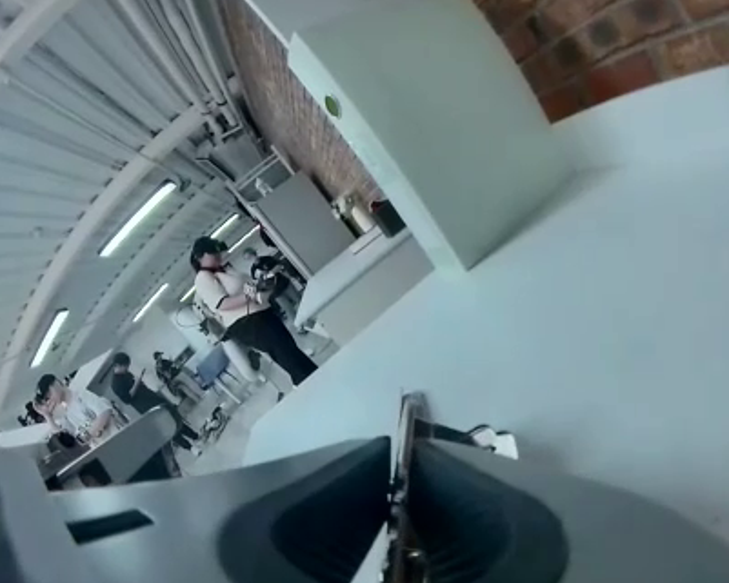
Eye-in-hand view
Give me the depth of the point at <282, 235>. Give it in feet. 7.6 feet.
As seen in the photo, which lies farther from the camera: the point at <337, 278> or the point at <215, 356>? The point at <215, 356>.
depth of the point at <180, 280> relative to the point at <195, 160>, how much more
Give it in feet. 2.9 feet.
